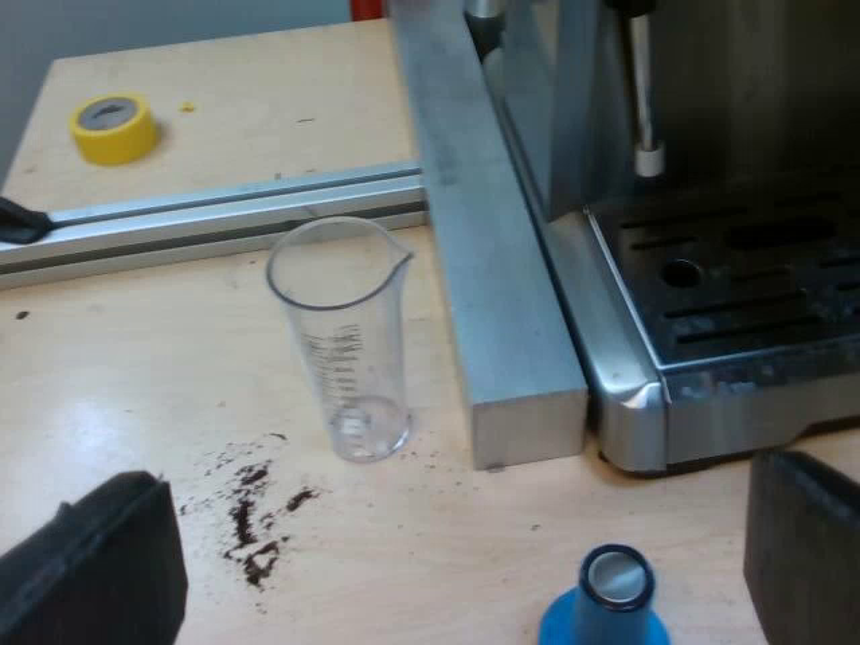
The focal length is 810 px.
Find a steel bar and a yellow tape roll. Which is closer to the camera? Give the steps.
Steel bar: at (484, 242), depth: about 42.0 cm
Yellow tape roll: at (114, 128), depth: about 56.8 cm
Compare the depths: 42.0 < 56.8
Answer: steel bar
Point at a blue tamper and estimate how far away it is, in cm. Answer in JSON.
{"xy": [608, 605], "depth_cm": 26.8}
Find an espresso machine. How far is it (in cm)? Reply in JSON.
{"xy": [699, 202], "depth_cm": 41.8}
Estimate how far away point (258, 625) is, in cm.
34.5
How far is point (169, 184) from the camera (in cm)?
55.8
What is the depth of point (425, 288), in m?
0.475
